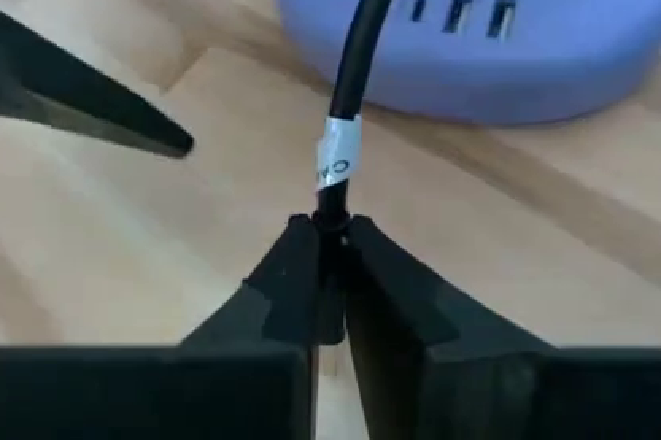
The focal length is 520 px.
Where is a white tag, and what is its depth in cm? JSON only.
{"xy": [340, 140], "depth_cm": 9.7}
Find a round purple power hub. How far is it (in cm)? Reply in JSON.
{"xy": [542, 0], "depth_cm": 12.0}
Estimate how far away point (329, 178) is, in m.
0.098
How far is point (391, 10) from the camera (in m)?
0.131
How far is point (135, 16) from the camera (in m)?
0.199
